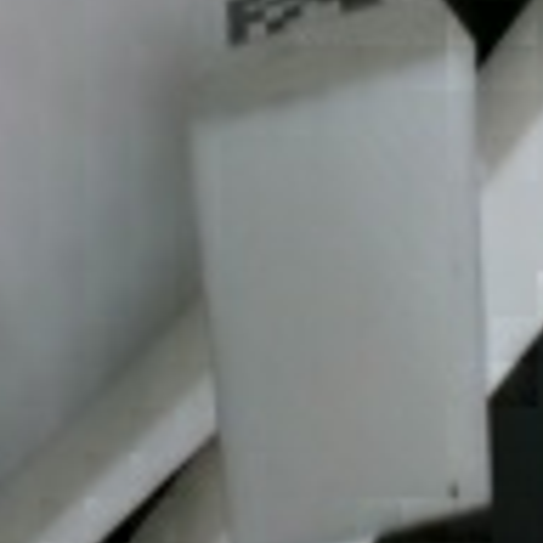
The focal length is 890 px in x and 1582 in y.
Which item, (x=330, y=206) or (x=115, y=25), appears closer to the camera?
(x=330, y=206)

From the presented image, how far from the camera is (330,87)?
3.60 inches

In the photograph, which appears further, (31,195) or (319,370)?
(31,195)

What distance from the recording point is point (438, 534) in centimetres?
20.9

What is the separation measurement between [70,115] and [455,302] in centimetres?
10.7

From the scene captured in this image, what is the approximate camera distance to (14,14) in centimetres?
17.7

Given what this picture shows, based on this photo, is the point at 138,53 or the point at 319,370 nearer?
the point at 319,370

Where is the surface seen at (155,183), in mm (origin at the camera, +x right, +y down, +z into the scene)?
(-24, -10, 185)

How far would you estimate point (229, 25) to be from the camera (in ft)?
0.38

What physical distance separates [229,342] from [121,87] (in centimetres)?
9.2

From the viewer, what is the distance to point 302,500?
3.95 inches

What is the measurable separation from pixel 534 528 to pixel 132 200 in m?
0.10

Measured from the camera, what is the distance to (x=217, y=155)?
0.301 ft

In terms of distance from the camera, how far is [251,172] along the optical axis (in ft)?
0.30

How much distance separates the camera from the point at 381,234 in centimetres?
9.4

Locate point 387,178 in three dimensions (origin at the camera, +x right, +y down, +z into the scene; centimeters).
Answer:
(1.2, -0.5, 9.3)

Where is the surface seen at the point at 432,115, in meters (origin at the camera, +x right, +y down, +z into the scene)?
(0.017, -0.009, 0.092)

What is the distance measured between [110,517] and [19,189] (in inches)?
1.71

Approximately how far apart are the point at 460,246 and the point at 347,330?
0.043ft

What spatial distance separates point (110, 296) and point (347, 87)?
108 mm

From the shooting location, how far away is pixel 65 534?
0.560 feet
